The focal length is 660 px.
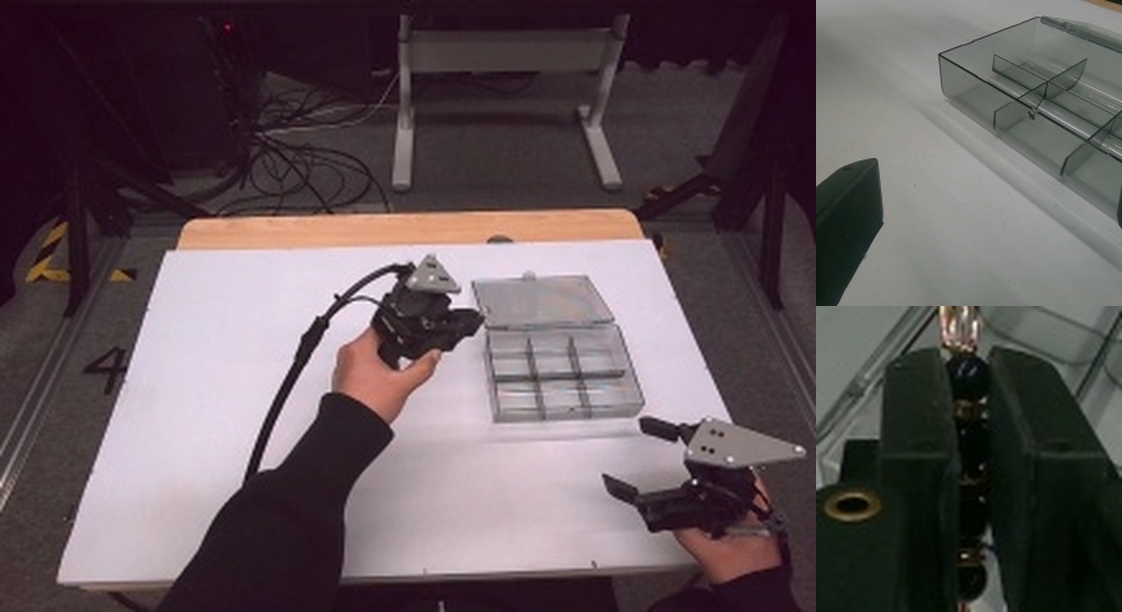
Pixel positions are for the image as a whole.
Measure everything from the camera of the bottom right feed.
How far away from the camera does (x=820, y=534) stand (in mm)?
72

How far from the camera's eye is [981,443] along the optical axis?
0.112 m

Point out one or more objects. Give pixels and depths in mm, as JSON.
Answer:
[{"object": "beaded trinket", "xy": [969, 398], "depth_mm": 115}]

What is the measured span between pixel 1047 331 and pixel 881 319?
2.97 inches

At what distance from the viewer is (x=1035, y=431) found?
0.291 ft

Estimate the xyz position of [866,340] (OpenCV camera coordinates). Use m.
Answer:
(-0.047, -0.053, 0.291)

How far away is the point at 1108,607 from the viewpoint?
0.263 feet

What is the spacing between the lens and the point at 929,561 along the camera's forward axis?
3.40 inches

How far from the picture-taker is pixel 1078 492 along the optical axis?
0.278 feet

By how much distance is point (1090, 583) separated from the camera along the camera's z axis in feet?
0.279

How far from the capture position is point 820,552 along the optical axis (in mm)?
69

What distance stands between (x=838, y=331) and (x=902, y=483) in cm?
22.5

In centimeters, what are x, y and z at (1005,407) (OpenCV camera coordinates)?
(0.5, -0.8, 9.8)
